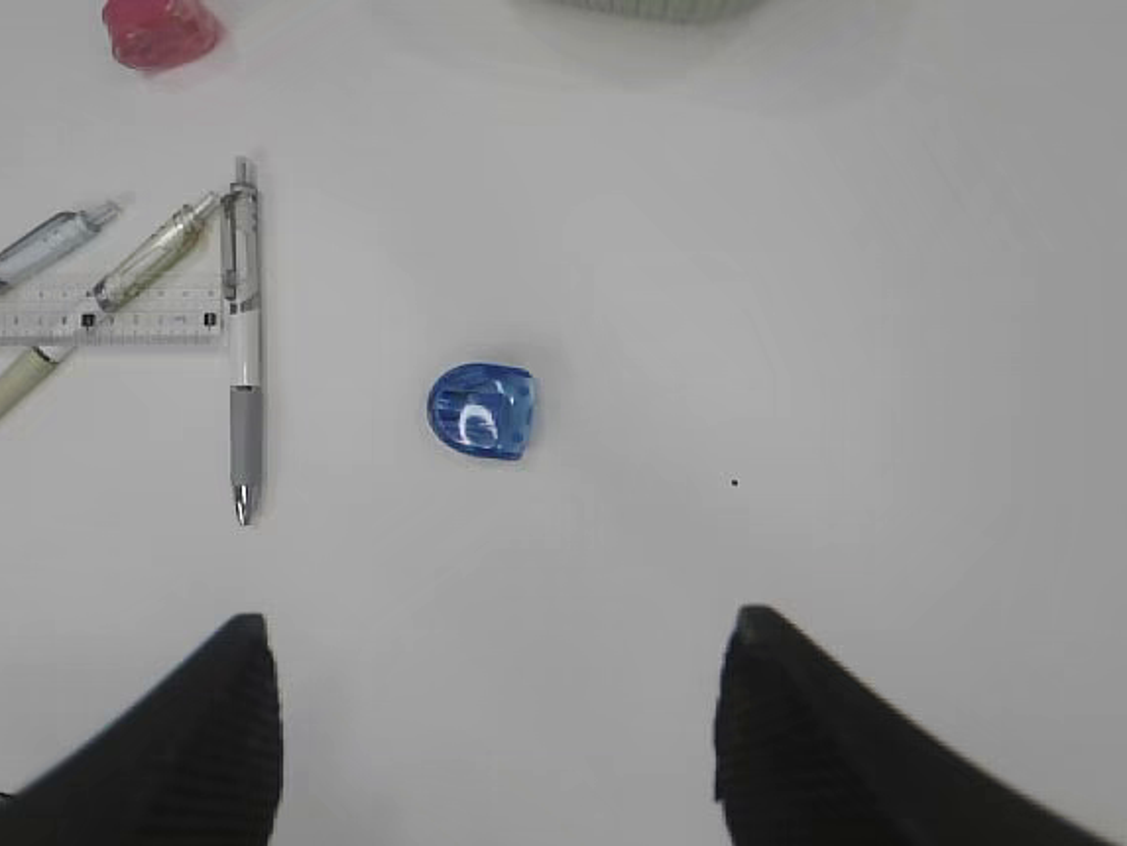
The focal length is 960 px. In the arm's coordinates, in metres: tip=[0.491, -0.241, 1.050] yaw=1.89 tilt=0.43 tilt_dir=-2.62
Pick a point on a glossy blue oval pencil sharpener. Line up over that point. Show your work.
Glossy blue oval pencil sharpener: at (482, 404)
Going straight down, the gripper lands at: (542, 490)
Offset right in the image ≈ -0.022 m
Offset up in the image ≈ 0.035 m
Image right, in the arm's axes = (cos(yaw), sin(yaw)) = (cos(1.89), sin(1.89)) = (-0.314, 0.949)
Image up, in the arm's axes = (-sin(yaw), cos(yaw)) = (-0.949, -0.314)
Move = offset right × image right + offset up × image up = -0.022 × (-0.314, 0.949) + 0.035 × (-0.949, -0.314) = (-0.026, -0.032) m
Goal = tip + move = (0.491, -0.241) + (-0.026, -0.032) = (0.465, -0.273) m
Distance to move = √((-0.026)² + (-0.032)²) = 0.041 m
Lined up before moving (within 0.02 m)? 0.041 ≥ 0.02, so no
